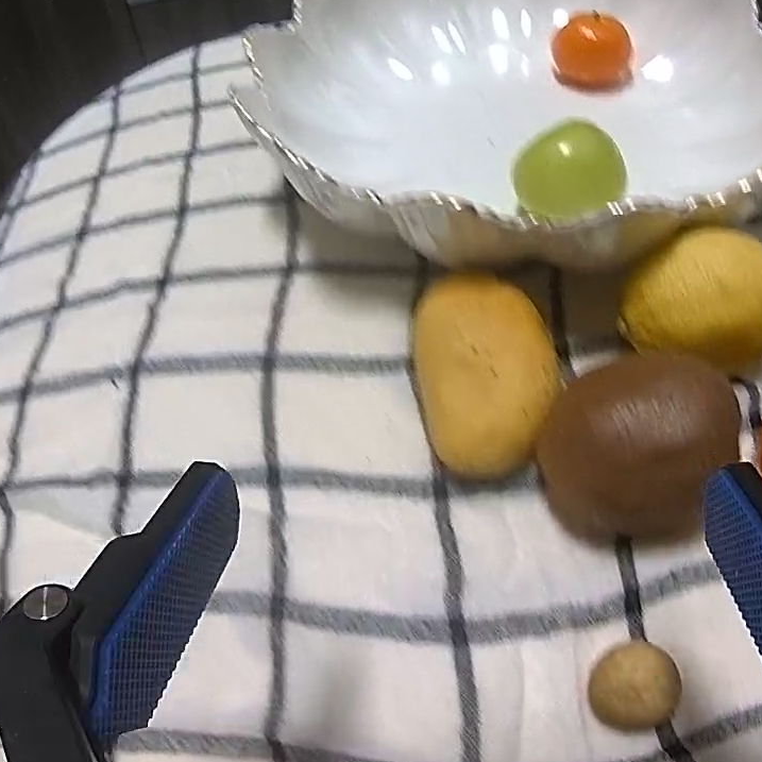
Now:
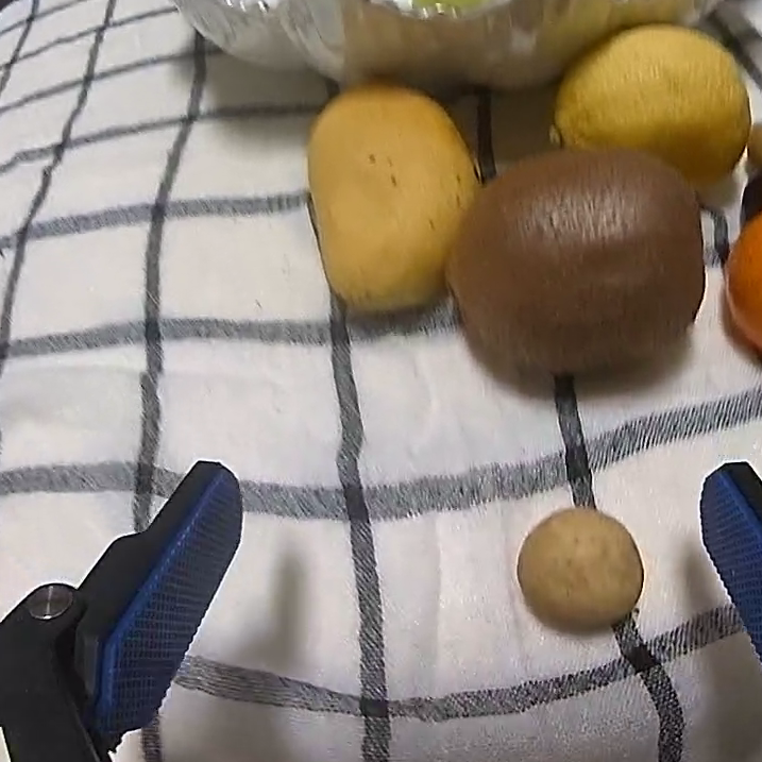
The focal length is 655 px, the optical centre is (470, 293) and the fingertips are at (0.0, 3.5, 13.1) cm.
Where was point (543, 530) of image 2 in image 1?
[609, 660]
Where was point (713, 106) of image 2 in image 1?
[756, 309]
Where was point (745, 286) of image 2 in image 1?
out of view
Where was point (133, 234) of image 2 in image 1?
[245, 382]
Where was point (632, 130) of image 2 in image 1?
[690, 331]
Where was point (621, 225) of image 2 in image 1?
[680, 432]
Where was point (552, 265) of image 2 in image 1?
[625, 462]
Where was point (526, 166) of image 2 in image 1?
[604, 370]
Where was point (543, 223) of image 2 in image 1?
[620, 428]
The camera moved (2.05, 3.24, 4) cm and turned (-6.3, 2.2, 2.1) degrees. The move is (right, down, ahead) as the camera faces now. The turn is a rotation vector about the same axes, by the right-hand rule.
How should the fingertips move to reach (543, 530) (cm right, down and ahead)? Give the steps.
Match in image 1: (609, 660)
Lens distortion: too large to triangulate
Estimated depth ≈ 13.1 cm
Right of the camera ≈ 1.5 cm
Down from the camera ≈ 5.0 cm
Offset = (right, down, depth) - fingertips = (1.5, 5.0, 13.1) - (0.0, 3.5, 13.1) = (1.5, 1.5, 0.0) cm
Between the fingers? maybe
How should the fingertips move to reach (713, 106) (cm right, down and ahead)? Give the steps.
Match in image 1: (756, 309)
Lens distortion: too large to triangulate
Estimated depth ≈ 17.3 cm
Right of the camera ≈ 7.0 cm
Down from the camera ≈ -5.3 cm
Offset = (right, down, depth) - fingertips = (7.0, -5.3, 17.3) - (0.0, 3.5, 13.1) = (7.0, -8.8, 4.2) cm
Between the fingers? no
